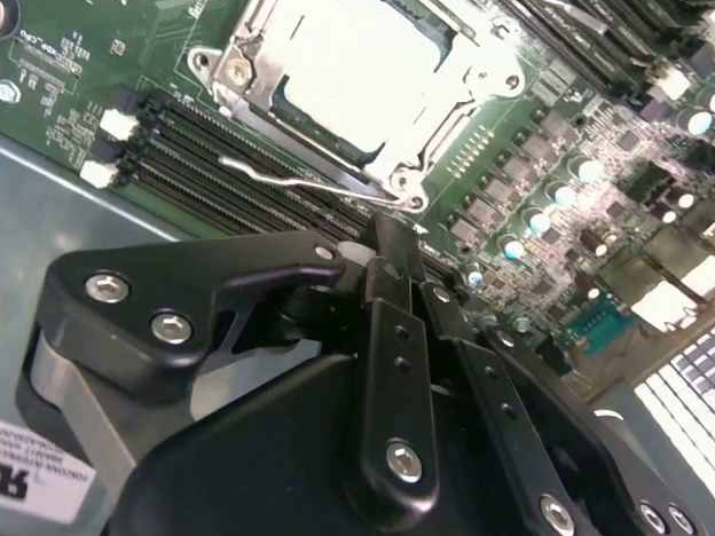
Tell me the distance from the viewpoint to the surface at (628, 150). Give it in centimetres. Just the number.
17.8
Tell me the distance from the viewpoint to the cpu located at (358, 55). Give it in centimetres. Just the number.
15.0
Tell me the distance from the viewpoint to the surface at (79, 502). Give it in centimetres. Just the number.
9.6
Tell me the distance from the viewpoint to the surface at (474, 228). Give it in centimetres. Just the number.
18.6
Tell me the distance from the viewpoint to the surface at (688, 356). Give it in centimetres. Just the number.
18.1
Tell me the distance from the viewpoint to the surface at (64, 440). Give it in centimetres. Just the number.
7.9
